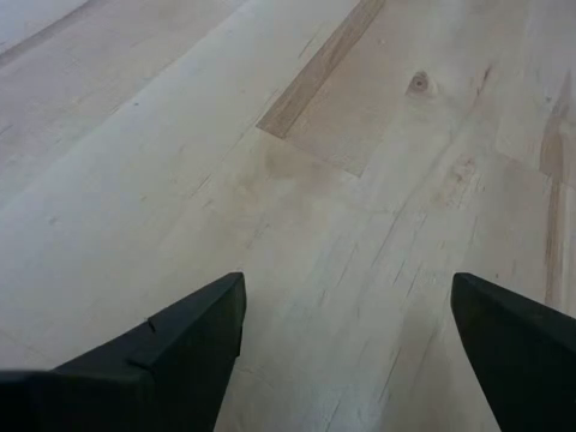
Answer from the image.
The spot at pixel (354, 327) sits 4.4 inches from the camera.
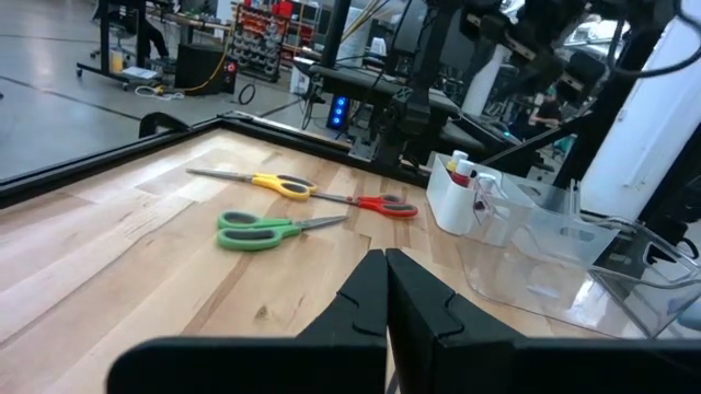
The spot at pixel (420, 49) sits 25.5 inches from the camera.
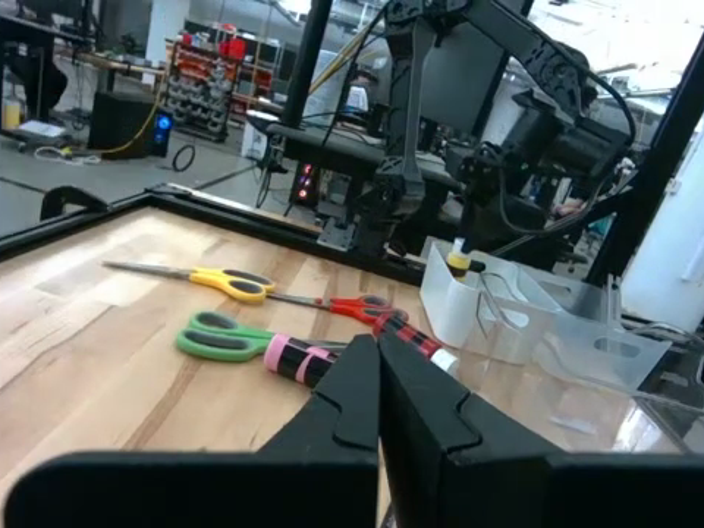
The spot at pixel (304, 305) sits 22.2 inches from the camera.
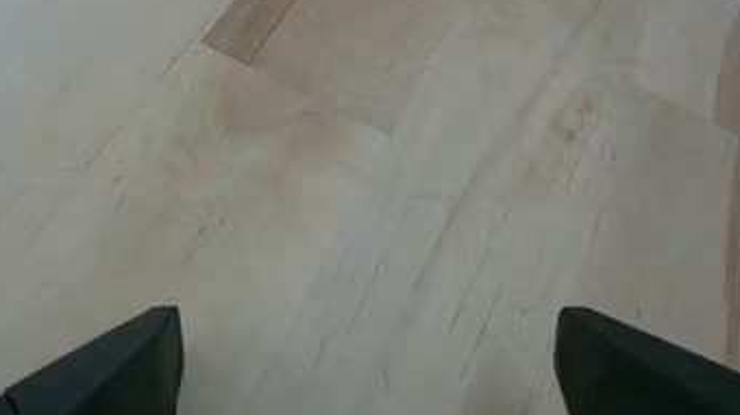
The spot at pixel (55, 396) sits 2.8 inches from the camera.
